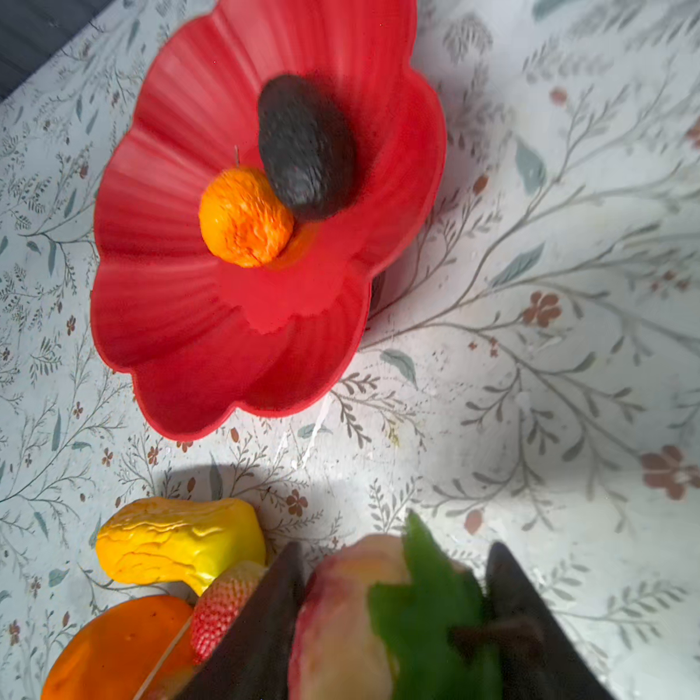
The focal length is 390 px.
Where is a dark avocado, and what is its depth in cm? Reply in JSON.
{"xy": [307, 144], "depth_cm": 19.4}
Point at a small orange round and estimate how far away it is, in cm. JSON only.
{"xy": [244, 217], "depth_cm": 21.7}
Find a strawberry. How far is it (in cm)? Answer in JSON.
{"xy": [221, 604], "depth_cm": 16.4}
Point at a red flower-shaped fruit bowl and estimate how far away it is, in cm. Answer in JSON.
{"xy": [225, 339], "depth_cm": 25.0}
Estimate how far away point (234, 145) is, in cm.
27.8
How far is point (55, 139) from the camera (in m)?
0.44
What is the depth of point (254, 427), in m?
0.24
